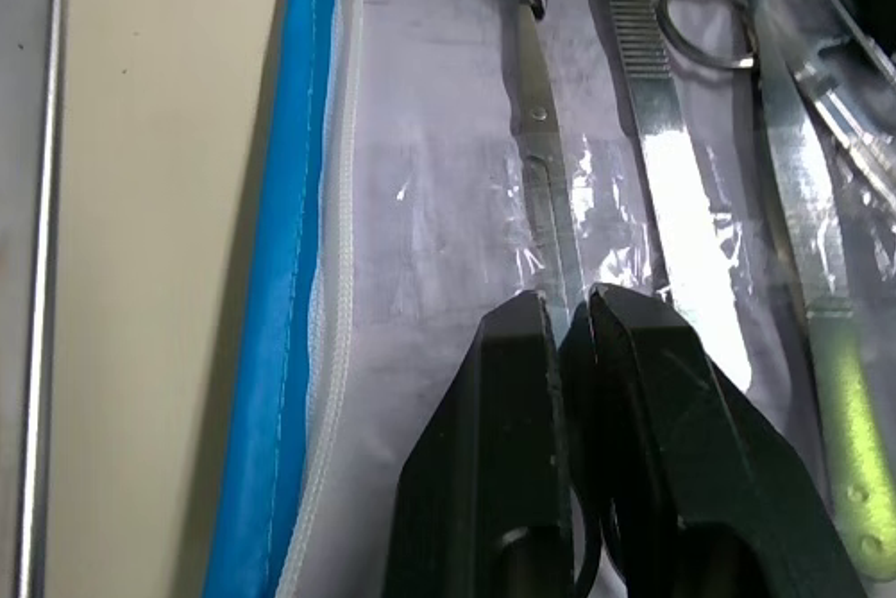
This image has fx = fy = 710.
The camera sees the handle at (870, 518) at a depth of 9.7 cm.
Measured along its longest side, the handle at (870, 518) is about 4.0 cm.
